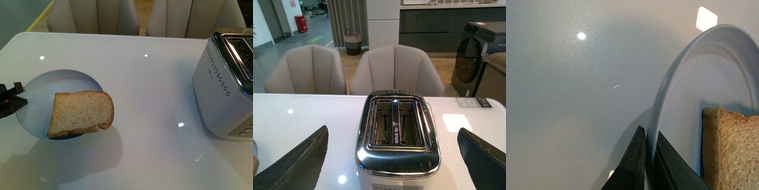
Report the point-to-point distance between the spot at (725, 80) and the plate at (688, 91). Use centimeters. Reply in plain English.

Taking depth into account, the spot at (725, 80) and the plate at (688, 91) are 6 centimeters apart.

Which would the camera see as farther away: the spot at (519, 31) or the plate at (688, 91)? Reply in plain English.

Comparing the spot at (519, 31) with the plate at (688, 91), the object at greater depth is the spot at (519, 31).

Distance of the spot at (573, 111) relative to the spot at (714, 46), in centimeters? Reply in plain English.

From the spot at (714, 46) to the spot at (573, 111) it is 16 centimeters.

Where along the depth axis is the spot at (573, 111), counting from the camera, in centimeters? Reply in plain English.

The z-distance from the camera to the spot at (573, 111) is 18 centimeters.

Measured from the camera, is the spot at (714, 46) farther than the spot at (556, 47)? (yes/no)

No

